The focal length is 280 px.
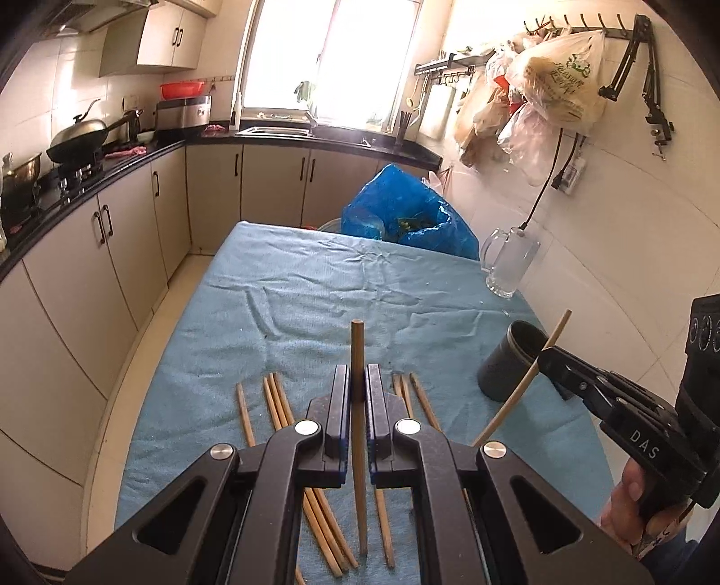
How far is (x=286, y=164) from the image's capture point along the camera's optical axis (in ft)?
4.271

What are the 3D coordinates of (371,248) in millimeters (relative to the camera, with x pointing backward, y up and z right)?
(-603, 116, 32)

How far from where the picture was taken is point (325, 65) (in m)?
1.392

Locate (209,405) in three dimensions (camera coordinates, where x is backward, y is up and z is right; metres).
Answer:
(-0.261, -0.116, -0.165)

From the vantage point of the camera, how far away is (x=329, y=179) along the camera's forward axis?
1.388 m

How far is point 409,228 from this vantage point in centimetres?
90.8

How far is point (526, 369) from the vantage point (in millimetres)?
302

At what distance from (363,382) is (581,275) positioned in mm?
694

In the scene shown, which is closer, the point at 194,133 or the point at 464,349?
the point at 464,349

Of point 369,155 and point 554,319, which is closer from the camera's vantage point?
point 554,319

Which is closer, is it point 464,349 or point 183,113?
point 464,349

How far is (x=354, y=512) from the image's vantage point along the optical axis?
21.2 cm

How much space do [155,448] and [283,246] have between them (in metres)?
0.433

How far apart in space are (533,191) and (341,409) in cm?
90.1

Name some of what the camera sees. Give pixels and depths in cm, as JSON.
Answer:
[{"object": "blue cloth", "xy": [293, 291], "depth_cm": 44.0}]

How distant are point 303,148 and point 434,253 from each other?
102.0 centimetres

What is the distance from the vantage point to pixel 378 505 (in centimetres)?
22.0

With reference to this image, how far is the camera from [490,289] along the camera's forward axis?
1.953ft
